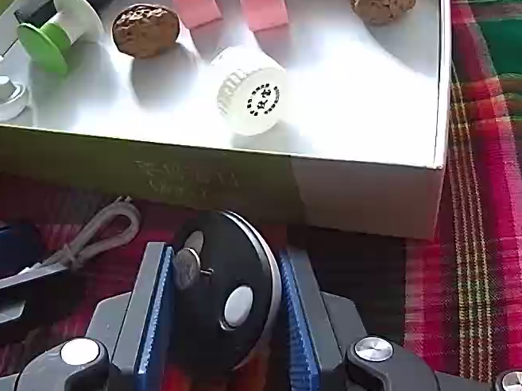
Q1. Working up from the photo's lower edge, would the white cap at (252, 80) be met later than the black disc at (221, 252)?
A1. yes

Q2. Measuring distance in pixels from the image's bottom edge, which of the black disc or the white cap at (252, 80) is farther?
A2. the white cap

